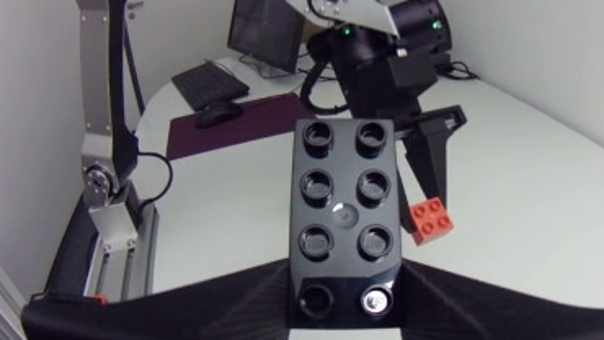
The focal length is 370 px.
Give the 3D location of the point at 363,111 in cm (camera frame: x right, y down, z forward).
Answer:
(5.2, -5.0, 31.5)

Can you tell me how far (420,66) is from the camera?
0.899 feet

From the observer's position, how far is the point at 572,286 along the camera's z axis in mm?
346

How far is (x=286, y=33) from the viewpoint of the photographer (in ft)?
3.266

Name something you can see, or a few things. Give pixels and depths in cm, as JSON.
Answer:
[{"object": "long black brick", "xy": [346, 223], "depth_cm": 10.7}]

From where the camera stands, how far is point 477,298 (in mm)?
60

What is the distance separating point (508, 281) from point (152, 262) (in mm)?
465

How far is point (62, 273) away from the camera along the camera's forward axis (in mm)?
1582

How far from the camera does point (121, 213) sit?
46.0 centimetres

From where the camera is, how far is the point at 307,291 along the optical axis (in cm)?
9.9

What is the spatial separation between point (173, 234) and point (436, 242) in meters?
0.383

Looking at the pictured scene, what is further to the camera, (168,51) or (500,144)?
(168,51)

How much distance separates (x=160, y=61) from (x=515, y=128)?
2.609 metres

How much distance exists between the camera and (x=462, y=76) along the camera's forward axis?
103.2 centimetres

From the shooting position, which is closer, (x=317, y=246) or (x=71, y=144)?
(x=317, y=246)

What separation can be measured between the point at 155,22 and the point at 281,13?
1.928 metres

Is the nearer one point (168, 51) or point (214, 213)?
point (214, 213)

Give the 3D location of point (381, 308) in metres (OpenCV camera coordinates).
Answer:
(0.021, 0.039, 0.097)
